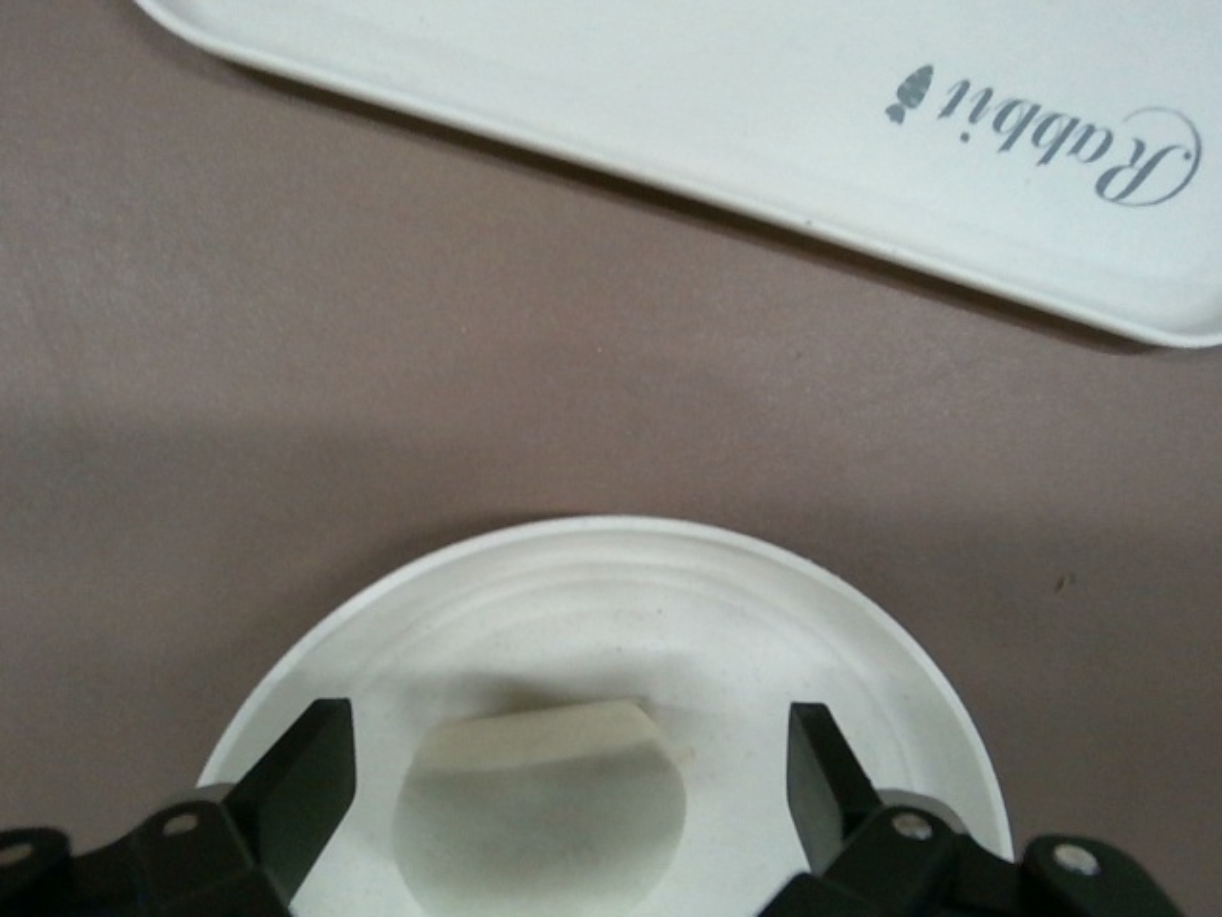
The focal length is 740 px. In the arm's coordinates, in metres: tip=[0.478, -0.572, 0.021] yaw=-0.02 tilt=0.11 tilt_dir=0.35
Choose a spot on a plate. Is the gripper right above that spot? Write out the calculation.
Plate: at (841, 633)
Where the gripper would land: (570, 746)
Offset right in the picture: about 0.068 m
Offset up in the picture: about 0.019 m
Picture right, in the arm's axes = (cos(yaw), sin(yaw)) = (cos(-0.02), sin(-0.02)) = (1.000, -0.020)
Picture up, in the arm's axes = (-sin(yaw), cos(yaw)) = (0.020, 1.000)
Move = offset right * picture right + offset up * picture up = 0.068 * (1.000, -0.020) + 0.019 * (0.020, 1.000) = (0.068, 0.018) m
Target = tip + move = (0.478, -0.572) + (0.068, 0.018) = (0.546, -0.554) m
Distance to move = sqrt(0.068^2 + 0.018^2) = 0.070 m
Lined up (within 0.02 m)? 0.070 >= 0.02, so no
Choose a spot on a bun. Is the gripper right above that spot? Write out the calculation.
Bun: at (545, 742)
Where the gripper would land: (570, 746)
Offset right in the picture: about -0.005 m
Offset up in the picture: about 0.001 m
Picture right, in the arm's axes = (cos(yaw), sin(yaw)) = (cos(-0.02), sin(-0.02)) = (1.000, -0.020)
Picture up, in the arm's axes = (-sin(yaw), cos(yaw)) = (0.020, 1.000)
Move = offset right * picture right + offset up * picture up = -0.005 * (1.000, -0.020) + 0.001 * (0.020, 1.000) = (-0.005, 0.001) m
Target = tip + move = (0.478, -0.572) + (-0.005, 0.001) = (0.473, -0.571) m
Distance to move = sqrt((-0.005)^2 + 0.001^2) = 0.005 m
Lined up (within 0.02 m)? 0.005 < 0.02, so yes
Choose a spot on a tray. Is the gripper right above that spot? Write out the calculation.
Tray: at (764, 98)
Where the gripper would land: (570, 746)
Offset right in the picture: about 0.052 m
Offset up in the picture: about 0.151 m
Picture right, in the arm's axes = (cos(yaw), sin(yaw)) = (cos(-0.02), sin(-0.02)) = (1.000, -0.020)
Picture up, in the arm's axes = (-sin(yaw), cos(yaw)) = (0.020, 1.000)
Move = offset right * picture right + offset up * picture up = 0.052 * (1.000, -0.020) + 0.151 * (0.020, 1.000) = (0.055, 0.150) m
Target = tip + move = (0.478, -0.572) + (0.055, 0.150) = (0.533, -0.422) m
Distance to move = sqrt(0.055^2 + 0.150^2) = 0.160 m
Lined up (within 0.02 m)? 0.160 >= 0.02, so no
